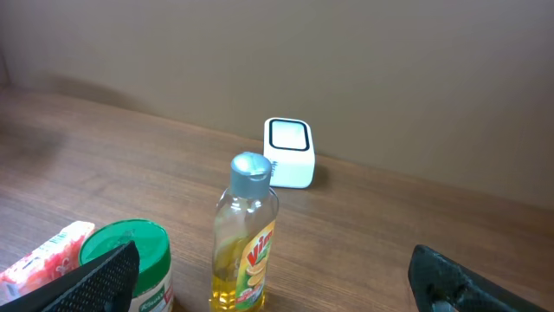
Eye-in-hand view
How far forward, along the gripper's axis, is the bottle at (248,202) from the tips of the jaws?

Ignoring sideways offset, the bottle at (248,202) is ahead of the fingertips along the tool axis by 10.4 centimeters.

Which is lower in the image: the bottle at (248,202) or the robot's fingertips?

In the image, the robot's fingertips appear lower than the bottle at (248,202).

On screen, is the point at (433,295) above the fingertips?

No.

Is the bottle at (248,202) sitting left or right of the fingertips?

Relative to my fingers, the bottle at (248,202) is on my left.

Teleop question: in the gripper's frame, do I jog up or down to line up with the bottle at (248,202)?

In the gripper's own frame, the vertical direction toward the bottle at (248,202) is down.

